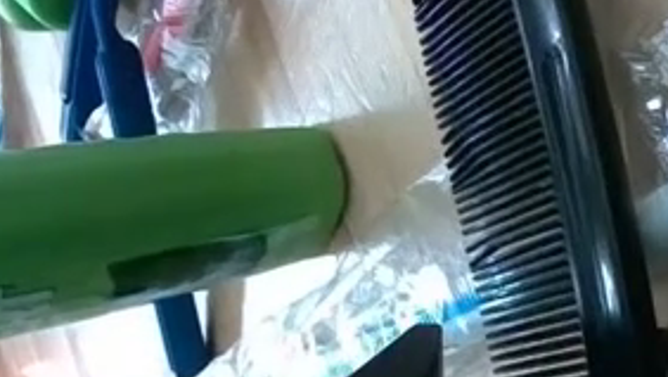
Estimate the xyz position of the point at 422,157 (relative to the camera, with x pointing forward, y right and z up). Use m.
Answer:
(0.129, 0.015, 0.005)

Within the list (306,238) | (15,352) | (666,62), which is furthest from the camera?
(15,352)

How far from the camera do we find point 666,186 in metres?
0.093

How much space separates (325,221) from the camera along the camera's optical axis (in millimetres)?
145

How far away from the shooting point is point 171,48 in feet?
0.585

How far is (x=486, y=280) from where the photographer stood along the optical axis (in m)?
0.101

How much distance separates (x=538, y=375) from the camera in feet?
0.304

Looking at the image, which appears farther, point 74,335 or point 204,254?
point 74,335

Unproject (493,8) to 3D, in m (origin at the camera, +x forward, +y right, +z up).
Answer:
(0.095, 0.020, 0.022)

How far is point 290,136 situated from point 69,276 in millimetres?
46

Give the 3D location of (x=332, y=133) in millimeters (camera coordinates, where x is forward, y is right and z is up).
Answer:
(148, 0, 10)

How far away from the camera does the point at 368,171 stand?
0.142 m

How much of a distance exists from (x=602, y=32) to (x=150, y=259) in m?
0.076

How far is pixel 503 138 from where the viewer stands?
0.314 feet

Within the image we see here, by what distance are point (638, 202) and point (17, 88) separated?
0.786 ft

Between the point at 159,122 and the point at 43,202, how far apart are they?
2.81 inches

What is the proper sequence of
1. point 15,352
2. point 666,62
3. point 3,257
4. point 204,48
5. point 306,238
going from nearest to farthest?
point 666,62 → point 3,257 → point 306,238 → point 204,48 → point 15,352

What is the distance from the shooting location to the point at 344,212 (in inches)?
5.84

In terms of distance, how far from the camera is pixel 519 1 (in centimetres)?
9.0

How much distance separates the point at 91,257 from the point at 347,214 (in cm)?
4.8

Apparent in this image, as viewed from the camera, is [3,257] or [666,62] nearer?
[666,62]

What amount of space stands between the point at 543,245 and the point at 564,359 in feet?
0.046

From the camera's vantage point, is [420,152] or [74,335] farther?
[74,335]
